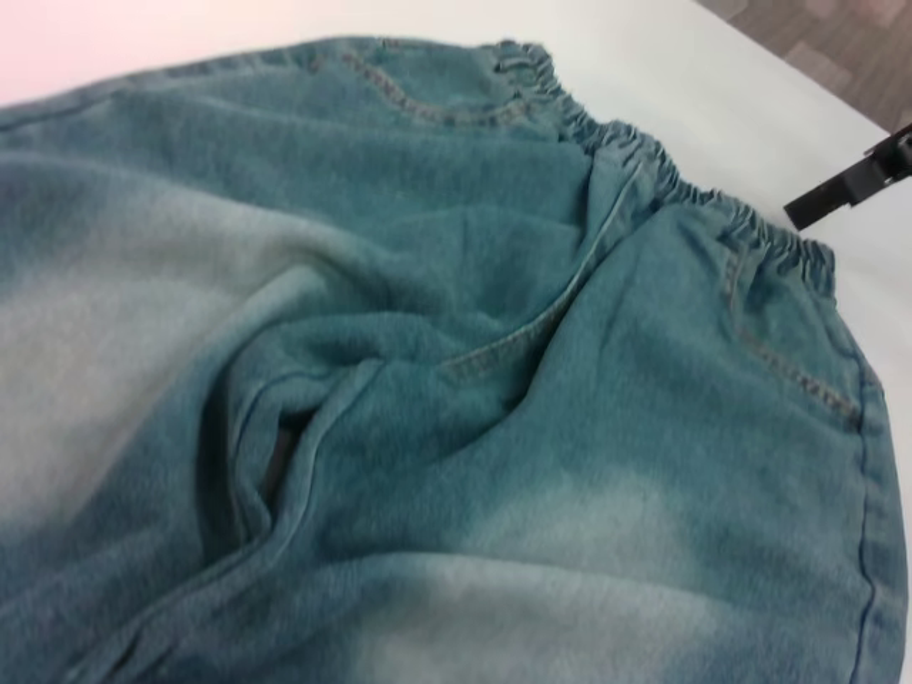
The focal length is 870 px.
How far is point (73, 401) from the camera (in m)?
0.265
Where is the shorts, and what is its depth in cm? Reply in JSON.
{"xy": [429, 358], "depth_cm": 31.2}
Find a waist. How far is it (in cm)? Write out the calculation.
Position in the image: (641, 163)
Endpoints: (494, 59), (831, 294)
Apparent size = √((831 − 494)² + (294 − 59)²) = 411 px
Physical size ≈ 21.7 cm
Depth = focal length × physical size ÷ apparent size = 870 × 21.7 ÷ 411 = 45.9 cm
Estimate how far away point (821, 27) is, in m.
2.630
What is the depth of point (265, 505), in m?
0.237
